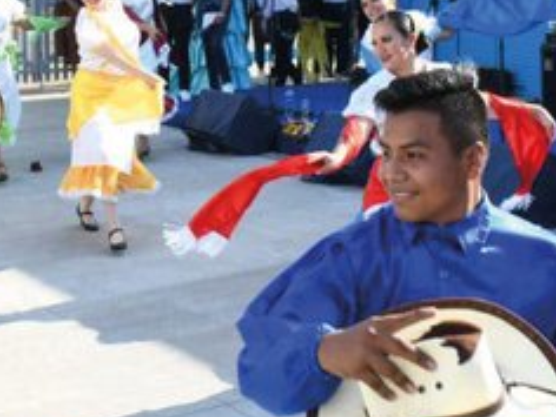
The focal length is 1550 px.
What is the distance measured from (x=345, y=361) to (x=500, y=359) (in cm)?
28

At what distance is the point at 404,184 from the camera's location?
3123 millimetres

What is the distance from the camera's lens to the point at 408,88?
3167 mm

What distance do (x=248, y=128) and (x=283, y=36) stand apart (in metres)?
4.35

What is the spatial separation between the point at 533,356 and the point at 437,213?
16.1 inches

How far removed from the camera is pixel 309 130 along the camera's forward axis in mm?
13704

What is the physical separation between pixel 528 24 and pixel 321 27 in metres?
6.06

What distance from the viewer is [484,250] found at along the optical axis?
3137 millimetres

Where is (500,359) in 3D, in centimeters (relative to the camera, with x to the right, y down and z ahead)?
(39, 27, 282)

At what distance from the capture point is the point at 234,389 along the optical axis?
7126mm

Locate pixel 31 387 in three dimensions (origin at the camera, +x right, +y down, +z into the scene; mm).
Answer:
(-1141, 830, 7165)

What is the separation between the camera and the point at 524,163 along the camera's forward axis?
229 inches

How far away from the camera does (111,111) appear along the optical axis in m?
10.1

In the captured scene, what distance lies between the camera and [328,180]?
486 inches

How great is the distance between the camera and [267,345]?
3.05 metres

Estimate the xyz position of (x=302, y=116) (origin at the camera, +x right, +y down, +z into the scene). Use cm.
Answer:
(22, -84, 1417)
